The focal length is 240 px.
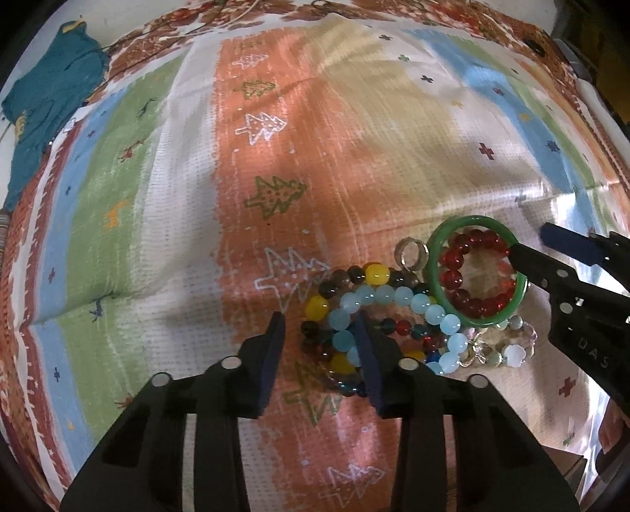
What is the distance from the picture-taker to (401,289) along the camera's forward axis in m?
0.131

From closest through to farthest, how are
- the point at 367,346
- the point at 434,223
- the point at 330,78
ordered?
the point at 367,346 → the point at 434,223 → the point at 330,78

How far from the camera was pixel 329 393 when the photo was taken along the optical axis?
11.9 cm

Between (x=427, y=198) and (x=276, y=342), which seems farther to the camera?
(x=427, y=198)

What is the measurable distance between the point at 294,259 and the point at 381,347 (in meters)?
0.068

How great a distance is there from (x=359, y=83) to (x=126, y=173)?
0.243 metres

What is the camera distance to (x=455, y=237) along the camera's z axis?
141mm

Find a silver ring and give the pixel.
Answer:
[412,256]

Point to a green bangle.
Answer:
(435, 252)

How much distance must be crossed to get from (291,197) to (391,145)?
0.087 m

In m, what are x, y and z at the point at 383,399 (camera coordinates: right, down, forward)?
(0.020, 0.044, 0.065)

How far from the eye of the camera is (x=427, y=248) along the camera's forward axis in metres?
0.140

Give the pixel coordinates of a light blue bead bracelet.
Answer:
(393, 294)

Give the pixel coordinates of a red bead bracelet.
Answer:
(452, 277)

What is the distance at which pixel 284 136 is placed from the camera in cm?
17.0

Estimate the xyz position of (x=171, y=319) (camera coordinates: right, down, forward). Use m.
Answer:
(-0.088, 0.035, 0.122)

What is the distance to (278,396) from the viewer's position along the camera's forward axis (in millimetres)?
116

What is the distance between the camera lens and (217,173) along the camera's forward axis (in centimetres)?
16.1

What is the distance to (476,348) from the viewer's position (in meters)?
0.123

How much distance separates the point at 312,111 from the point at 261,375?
196 mm

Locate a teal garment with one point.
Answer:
(46,106)

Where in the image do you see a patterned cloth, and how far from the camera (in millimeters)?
(276,157), 165 millimeters

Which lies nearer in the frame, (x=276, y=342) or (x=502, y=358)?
(x=276, y=342)
